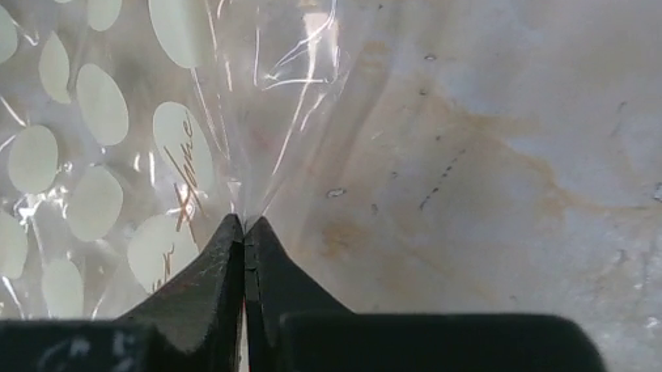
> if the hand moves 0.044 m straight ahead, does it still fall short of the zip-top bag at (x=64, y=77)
Yes.
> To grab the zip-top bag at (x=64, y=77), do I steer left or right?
Left.
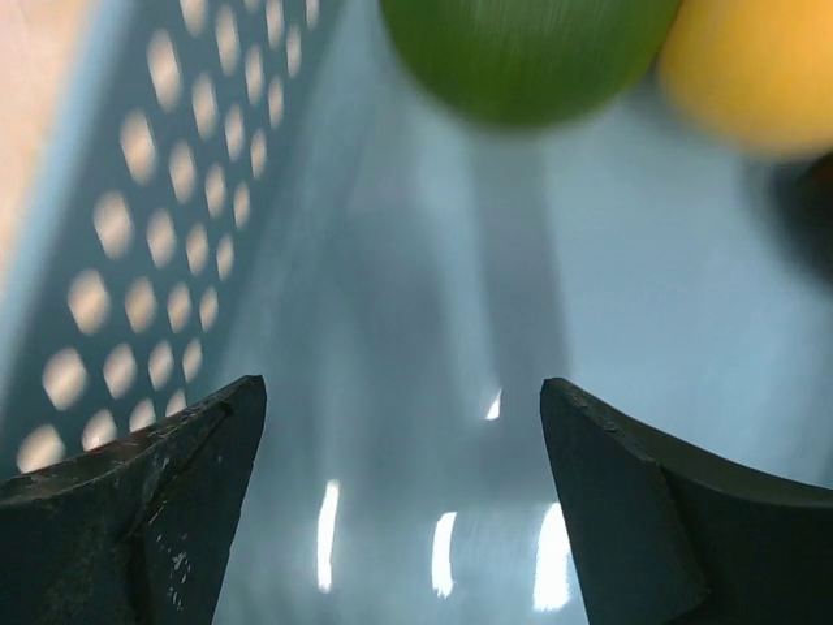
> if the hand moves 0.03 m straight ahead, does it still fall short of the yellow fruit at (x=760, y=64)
Yes.
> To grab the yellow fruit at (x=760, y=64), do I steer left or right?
Right.
